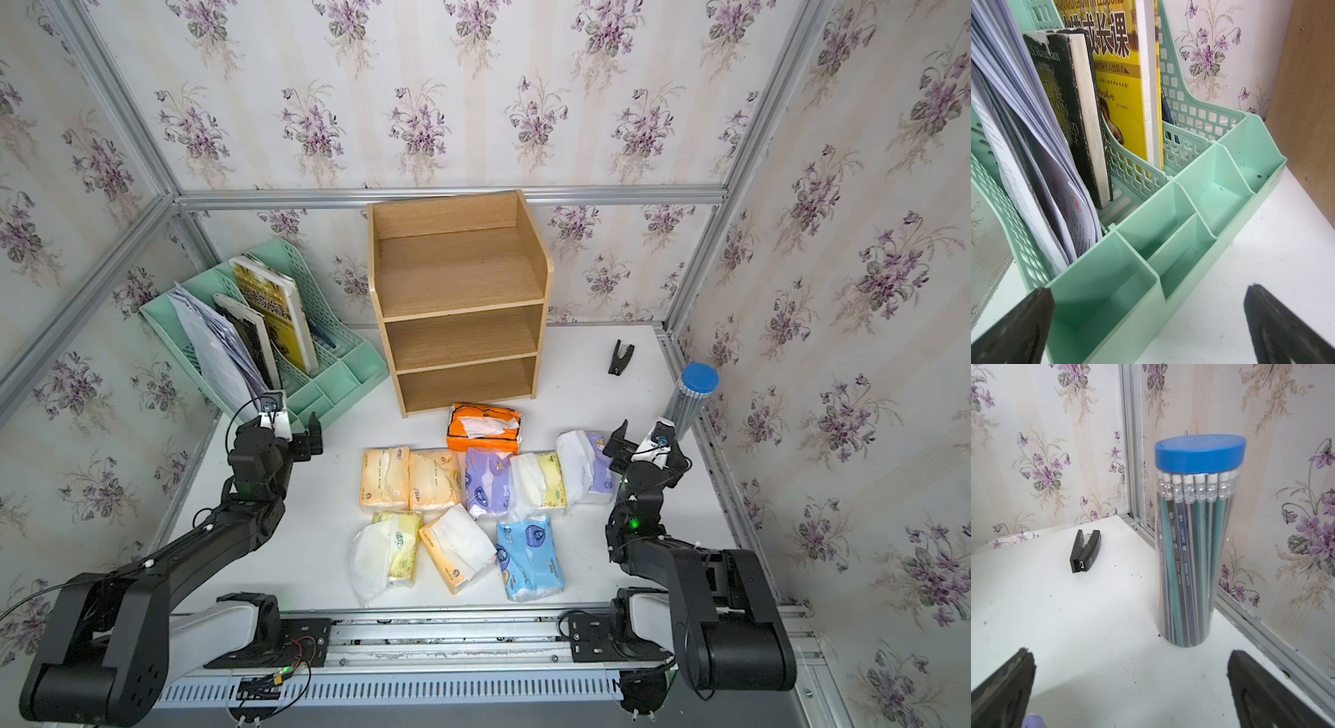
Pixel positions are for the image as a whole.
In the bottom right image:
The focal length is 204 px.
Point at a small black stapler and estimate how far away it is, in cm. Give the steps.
Location: (1085, 552)
Opposite edges: (1072, 547), (1097, 554)
Size in the image = √((1097 − 1072)² + (554 − 547)²) = 26 px
Actual size ≈ 4.7 cm
Distance from the camera = focal length × actual size ÷ size in the image = 204 × 4.7 ÷ 26 = 36.9 cm
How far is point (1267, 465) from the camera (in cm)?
26.1
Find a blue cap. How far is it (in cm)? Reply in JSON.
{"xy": [1200, 454], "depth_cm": 14.6}
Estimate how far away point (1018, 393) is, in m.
0.403
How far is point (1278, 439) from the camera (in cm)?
24.3
